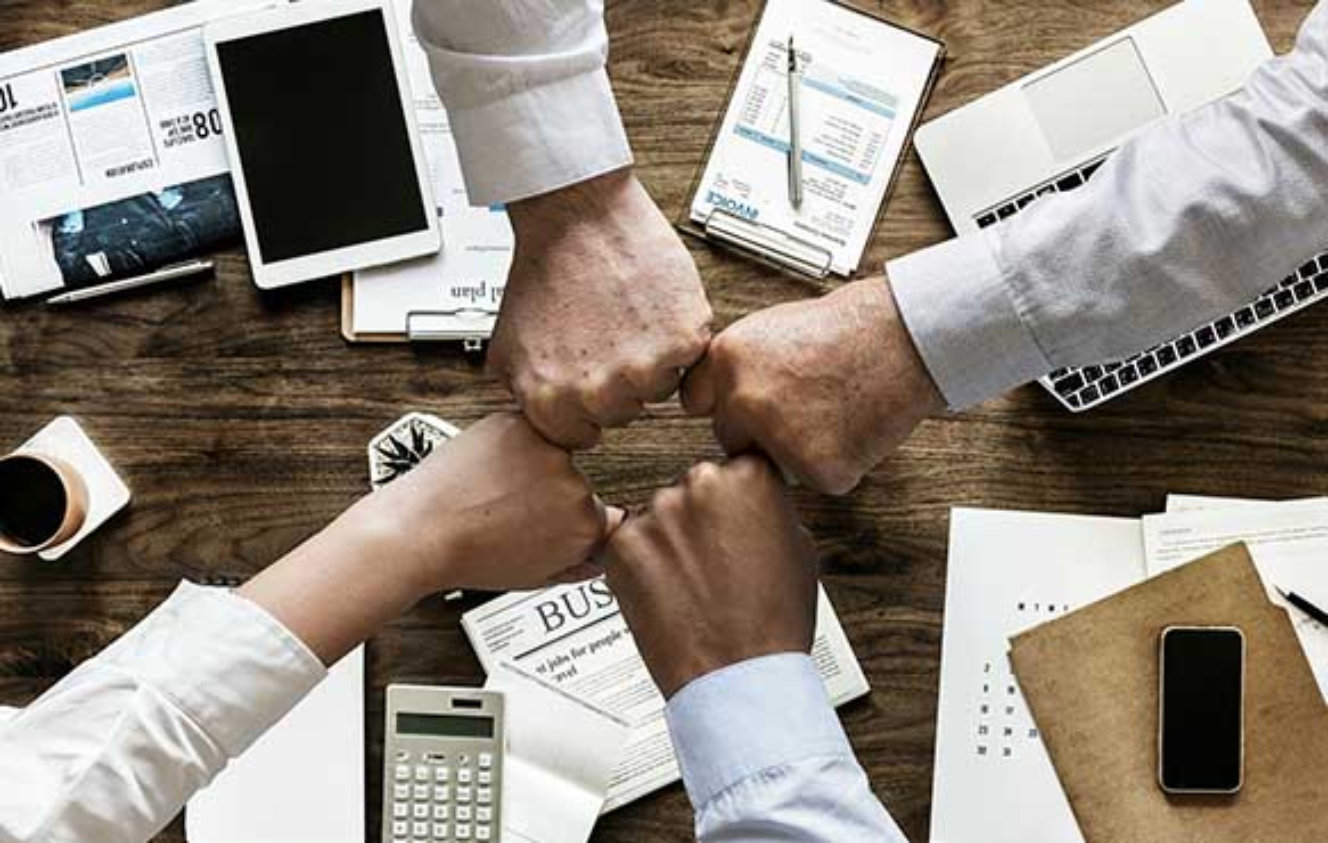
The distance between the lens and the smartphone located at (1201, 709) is 2.2 m.
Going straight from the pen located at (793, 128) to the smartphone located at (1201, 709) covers 0.6 m.
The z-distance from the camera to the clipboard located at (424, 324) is 2.3 m.
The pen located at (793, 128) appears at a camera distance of 2.2 m.
